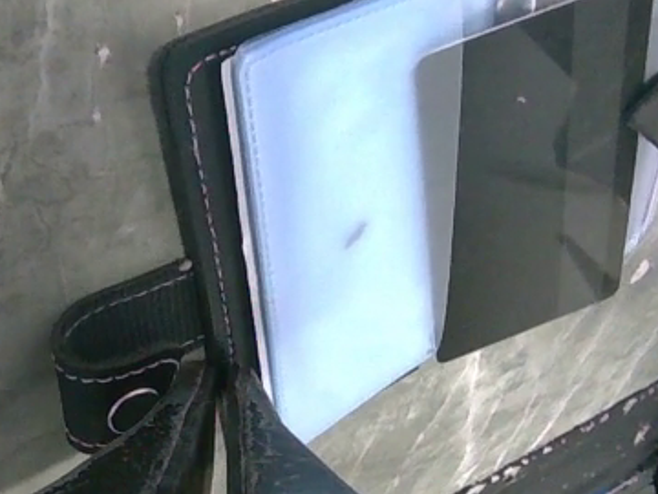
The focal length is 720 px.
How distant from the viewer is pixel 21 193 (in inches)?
4.16

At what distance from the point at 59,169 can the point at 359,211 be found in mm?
61

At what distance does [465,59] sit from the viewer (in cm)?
14.5

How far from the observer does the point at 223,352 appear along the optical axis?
14.0cm

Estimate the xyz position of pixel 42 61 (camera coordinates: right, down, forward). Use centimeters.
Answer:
(-4.1, -2.7, 10.0)

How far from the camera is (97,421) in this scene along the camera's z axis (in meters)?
0.123

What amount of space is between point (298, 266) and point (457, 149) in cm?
4.3

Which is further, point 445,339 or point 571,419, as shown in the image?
point 571,419

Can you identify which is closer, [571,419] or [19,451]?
[19,451]

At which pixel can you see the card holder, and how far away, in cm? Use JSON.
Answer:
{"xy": [333, 216], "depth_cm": 14.2}

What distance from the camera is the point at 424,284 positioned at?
0.564ft

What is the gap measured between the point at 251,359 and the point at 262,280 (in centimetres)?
1.8

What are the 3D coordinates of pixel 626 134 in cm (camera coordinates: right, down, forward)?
(7.1, -2.7, 18.2)

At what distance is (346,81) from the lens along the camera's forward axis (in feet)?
0.425

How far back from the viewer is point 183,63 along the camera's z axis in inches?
4.33

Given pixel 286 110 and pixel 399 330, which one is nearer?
pixel 286 110

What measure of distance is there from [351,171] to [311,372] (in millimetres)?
47

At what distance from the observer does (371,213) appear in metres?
0.148
